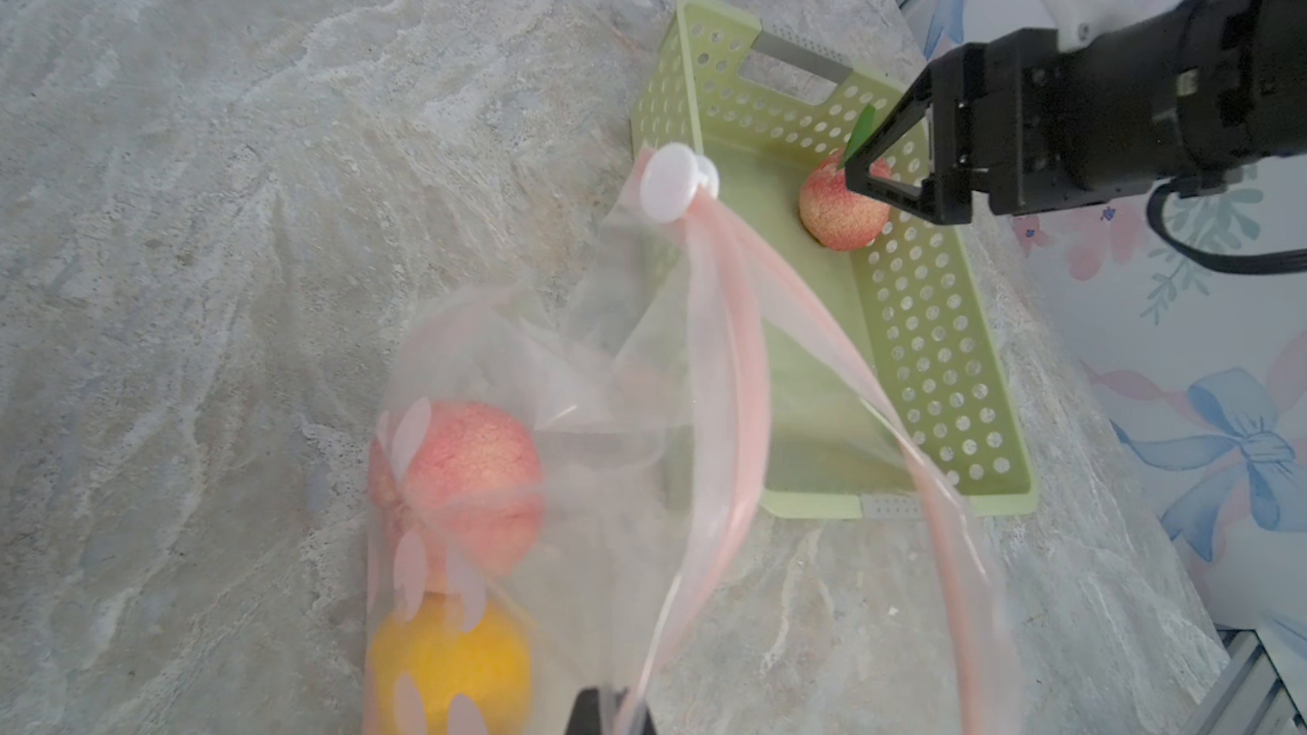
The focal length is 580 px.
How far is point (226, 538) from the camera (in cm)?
23.4
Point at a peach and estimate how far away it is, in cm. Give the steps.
Pixel: (845, 219)
Edges: (806, 180), (872, 241)
Apparent size = sqrt((872 - 806)^2 + (241 - 180)^2) = 90 px
Real size: about 6.4 cm
Depth = focal length * real size / apparent size = 580 * 6.4 / 90 = 41.2 cm
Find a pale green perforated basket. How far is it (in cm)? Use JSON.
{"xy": [896, 291], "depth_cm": 42.9}
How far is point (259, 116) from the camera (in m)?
0.295
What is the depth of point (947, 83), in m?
0.252
